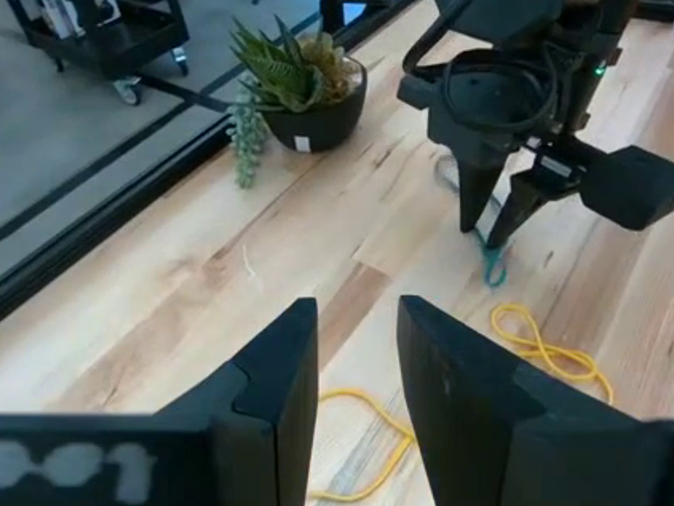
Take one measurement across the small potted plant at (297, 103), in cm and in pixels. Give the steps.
True size ≈ 11.1 cm
Endpoints: (236, 102), (362, 106)
Size in pixels = √((362 − 236)² + (106 − 102)²) = 126 px
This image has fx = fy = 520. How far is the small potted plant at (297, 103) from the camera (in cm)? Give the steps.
Depth = focal length × true size ÷ size in pixels = 520 × 11.1 ÷ 126 = 45.8 cm
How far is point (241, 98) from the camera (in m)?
0.460
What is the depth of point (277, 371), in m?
0.072
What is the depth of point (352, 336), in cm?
33.6
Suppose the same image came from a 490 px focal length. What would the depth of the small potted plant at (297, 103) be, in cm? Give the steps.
Depth = focal length × true size ÷ size in pixels = 490 × 11.1 ÷ 126 = 43.2 cm
